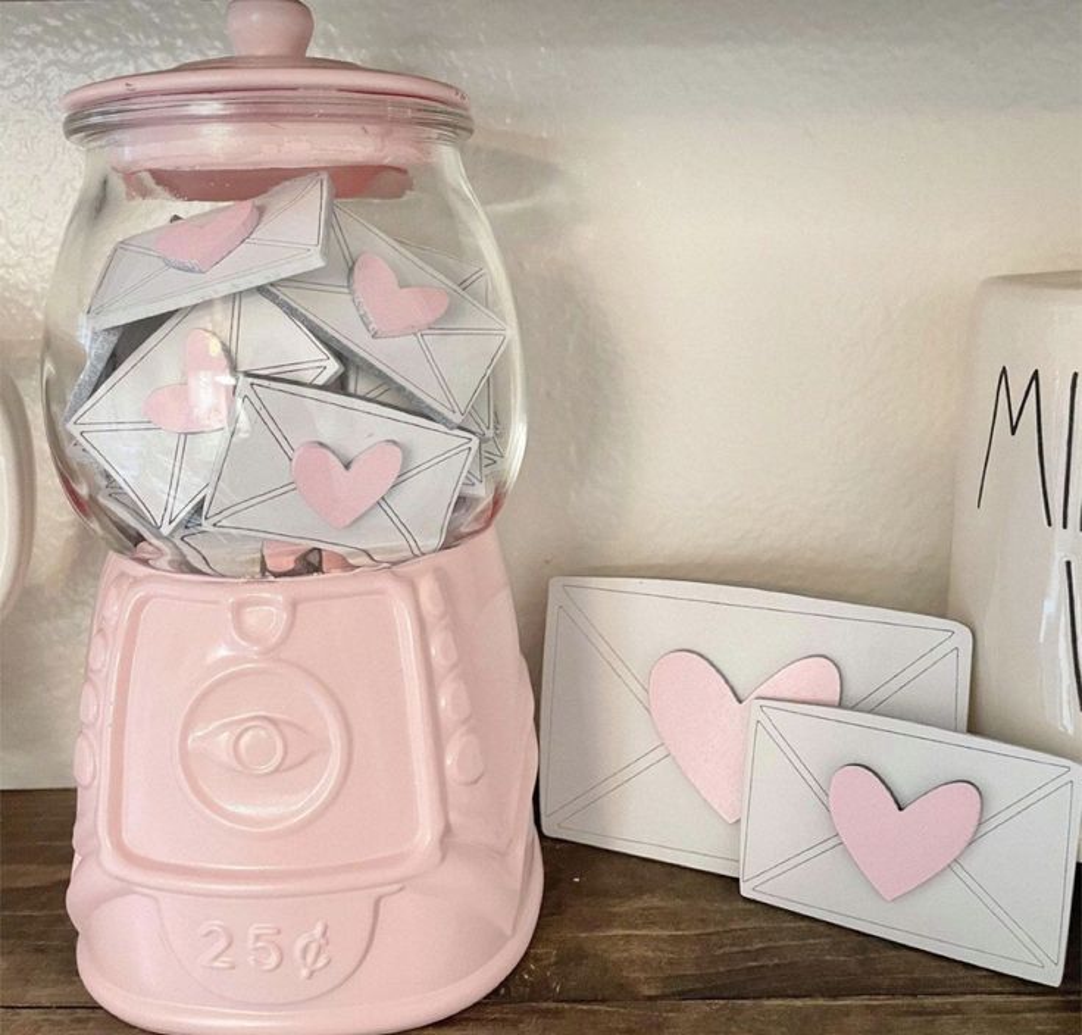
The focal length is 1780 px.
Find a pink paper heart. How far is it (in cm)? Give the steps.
Location: (724, 718)
Opposite edges: (666, 746), (834, 665)
Size in pixels = sqrt((834 - 666)^2 + (746 - 665)^2) = 187 px
Physical size: about 5.8 cm
Distance from the camera = focal length * physical size / size in pixels = 1780 * 5.8 / 187 = 55.2 cm
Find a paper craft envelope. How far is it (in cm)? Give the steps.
Location: (747, 652)
Opposite edges: (541, 743), (965, 628)
Size in pixels = sqrt((965 - 541)^2 + (743 - 628)^2) = 439 px
Physical size: about 13.9 cm
Distance from the camera = focal length * physical size / size in pixels = 1780 * 13.9 / 439 = 56.4 cm
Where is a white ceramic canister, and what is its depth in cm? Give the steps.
Location: (1020, 513)
Opposite edges: (1020, 743), (1025, 275)
Size in pixels = sqrt((1025 - 1020)^2 + (743 - 275)^2) = 468 px
Physical size: about 13.5 cm
Distance from the camera = focal length * physical size / size in pixels = 1780 * 13.5 / 468 = 51.3 cm
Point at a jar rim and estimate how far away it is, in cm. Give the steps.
Location: (263, 109)
Opposite edges: (66, 115), (466, 109)
Size in pixels = sqrt((466 - 66)^2 + (115 - 109)^2) = 400 px
Physical size: about 10.3 cm
Distance from the camera = focal length * physical size / size in pixels = 1780 * 10.3 / 400 = 45.8 cm
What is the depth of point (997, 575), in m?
0.523
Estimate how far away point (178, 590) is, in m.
0.474
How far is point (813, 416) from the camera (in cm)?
58.1
